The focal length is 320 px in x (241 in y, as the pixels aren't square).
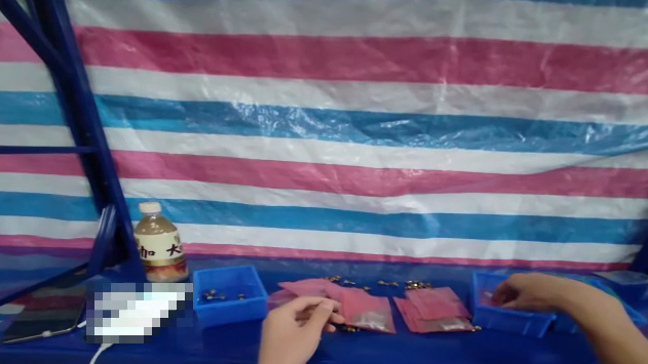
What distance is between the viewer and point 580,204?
64.9 centimetres

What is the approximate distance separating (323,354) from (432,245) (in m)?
0.424

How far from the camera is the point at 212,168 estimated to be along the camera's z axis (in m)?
0.714

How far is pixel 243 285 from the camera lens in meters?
0.525

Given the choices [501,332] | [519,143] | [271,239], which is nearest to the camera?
[501,332]

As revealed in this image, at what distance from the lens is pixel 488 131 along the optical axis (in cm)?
64.7

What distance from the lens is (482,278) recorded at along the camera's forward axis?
51.7 cm

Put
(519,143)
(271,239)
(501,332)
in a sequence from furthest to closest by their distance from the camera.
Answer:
(271,239)
(519,143)
(501,332)

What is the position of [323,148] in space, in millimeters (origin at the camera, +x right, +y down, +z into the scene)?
(-1, -76, 669)

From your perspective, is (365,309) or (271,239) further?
(271,239)

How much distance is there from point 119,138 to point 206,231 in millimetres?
288

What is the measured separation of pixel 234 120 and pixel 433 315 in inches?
22.94

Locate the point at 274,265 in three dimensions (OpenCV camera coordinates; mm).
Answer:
(-118, 256, 727)

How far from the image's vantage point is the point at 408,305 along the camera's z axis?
450 millimetres

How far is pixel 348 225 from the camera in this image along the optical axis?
0.716m

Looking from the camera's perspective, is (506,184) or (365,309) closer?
(365,309)

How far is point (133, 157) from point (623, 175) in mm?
980

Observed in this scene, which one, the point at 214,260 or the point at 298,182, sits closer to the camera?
the point at 298,182

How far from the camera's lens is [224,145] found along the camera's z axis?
0.692 meters

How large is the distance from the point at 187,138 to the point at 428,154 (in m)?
0.466

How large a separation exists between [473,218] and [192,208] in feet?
1.997

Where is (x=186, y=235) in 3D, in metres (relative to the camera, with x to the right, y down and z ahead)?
(-0.327, 0.167, 0.760)

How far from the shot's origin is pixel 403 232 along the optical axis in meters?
0.699
